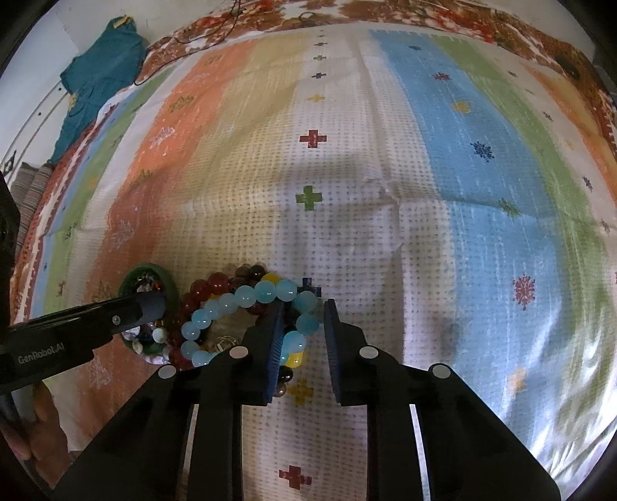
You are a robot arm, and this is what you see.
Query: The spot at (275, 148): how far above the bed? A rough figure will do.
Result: ~0 millimeters.
